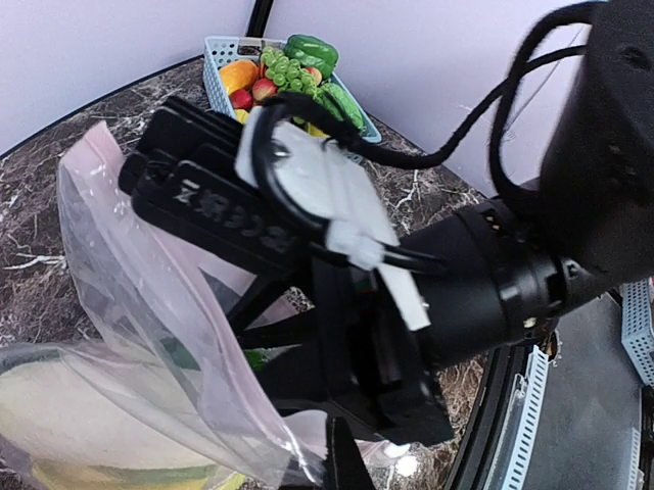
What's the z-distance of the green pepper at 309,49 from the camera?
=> ~49.5 cm
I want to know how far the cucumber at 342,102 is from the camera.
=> ~48.4 cm
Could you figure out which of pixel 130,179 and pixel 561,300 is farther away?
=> Pixel 561,300
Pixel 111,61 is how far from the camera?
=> ~45.8 cm
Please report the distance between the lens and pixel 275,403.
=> ~11.2 cm
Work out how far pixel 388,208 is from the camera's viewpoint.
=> ~52.5 cm
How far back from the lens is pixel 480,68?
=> ~56.5 cm
